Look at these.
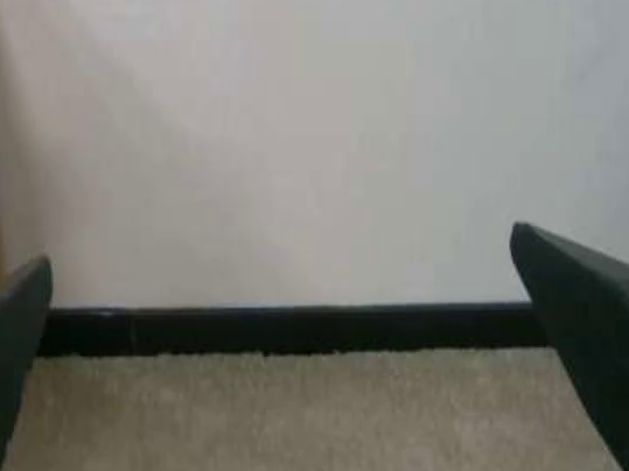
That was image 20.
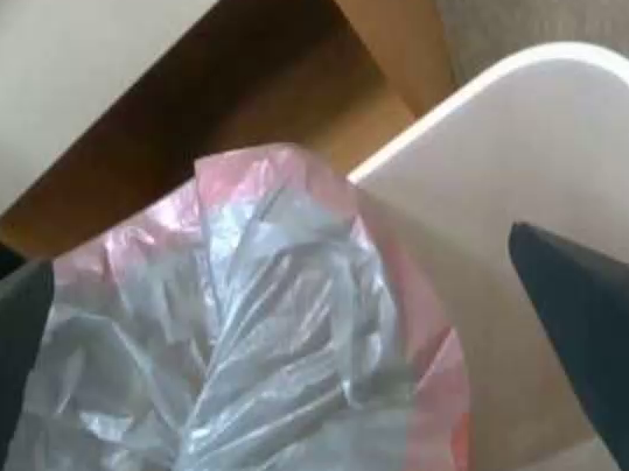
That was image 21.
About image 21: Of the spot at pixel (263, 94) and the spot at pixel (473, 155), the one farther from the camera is the spot at pixel (263, 94).
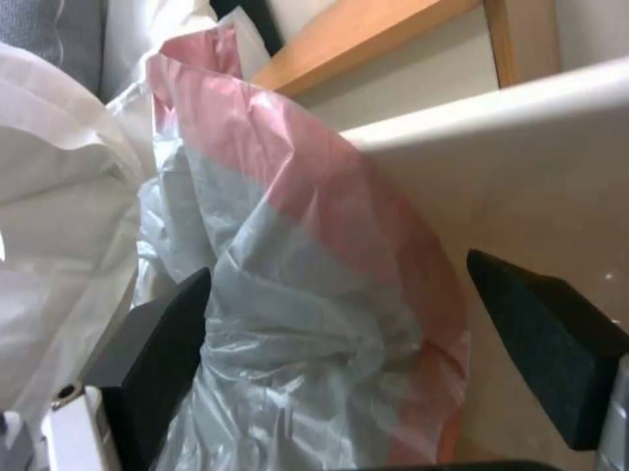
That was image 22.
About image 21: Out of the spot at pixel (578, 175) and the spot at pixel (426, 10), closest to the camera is the spot at pixel (578, 175).
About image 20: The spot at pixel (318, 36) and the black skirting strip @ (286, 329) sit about 28.2 centimeters from each other.
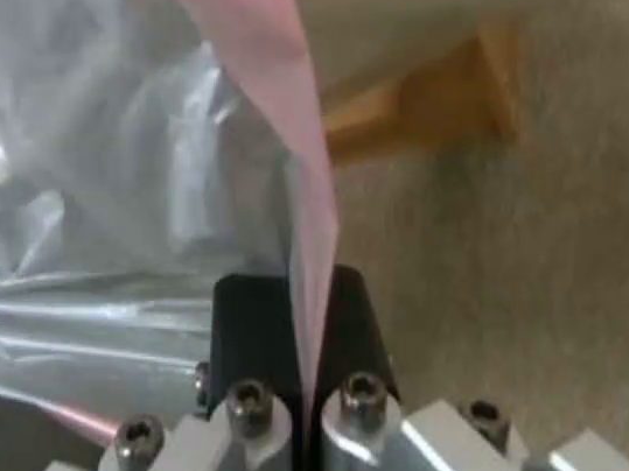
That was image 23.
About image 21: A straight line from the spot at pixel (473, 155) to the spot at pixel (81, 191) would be 50.1 centimeters long.
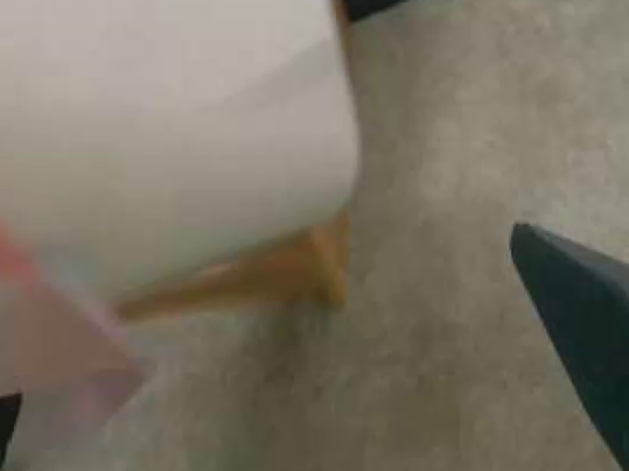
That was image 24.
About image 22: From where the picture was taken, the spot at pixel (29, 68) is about 30.8 centimeters away.
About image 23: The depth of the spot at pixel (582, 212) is 51.2 centimeters.
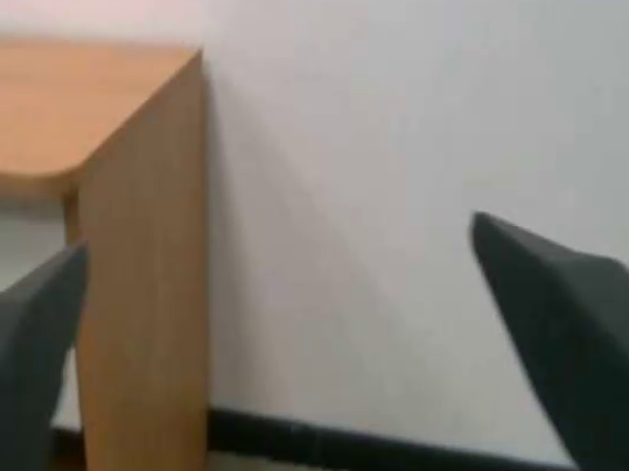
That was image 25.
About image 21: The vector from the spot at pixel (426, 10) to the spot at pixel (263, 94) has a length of 20.2 centimeters.
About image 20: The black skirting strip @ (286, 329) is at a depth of 73.7 centimeters.
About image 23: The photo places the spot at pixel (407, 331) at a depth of 55.8 centimeters.
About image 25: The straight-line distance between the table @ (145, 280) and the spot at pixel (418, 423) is 44.0 centimeters.
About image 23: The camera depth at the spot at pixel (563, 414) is 47.1 centimeters.
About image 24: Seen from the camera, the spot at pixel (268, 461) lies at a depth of 53.7 centimeters.
